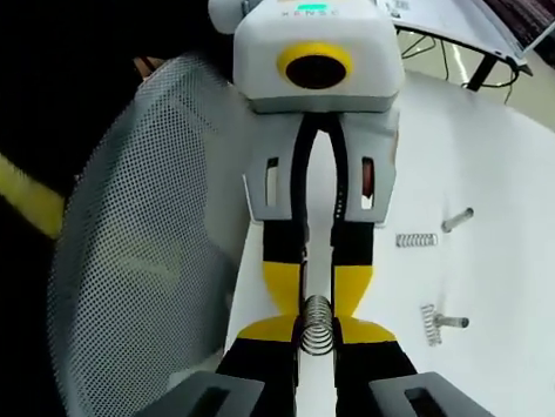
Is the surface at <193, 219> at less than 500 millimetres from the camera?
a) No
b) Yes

b

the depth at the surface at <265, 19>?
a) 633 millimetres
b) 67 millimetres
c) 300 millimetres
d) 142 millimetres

b

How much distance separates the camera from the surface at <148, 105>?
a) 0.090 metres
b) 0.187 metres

b

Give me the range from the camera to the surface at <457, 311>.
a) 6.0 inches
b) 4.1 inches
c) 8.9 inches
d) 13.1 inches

c

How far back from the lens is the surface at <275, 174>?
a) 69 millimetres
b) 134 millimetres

b

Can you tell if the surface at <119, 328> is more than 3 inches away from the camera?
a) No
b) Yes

b

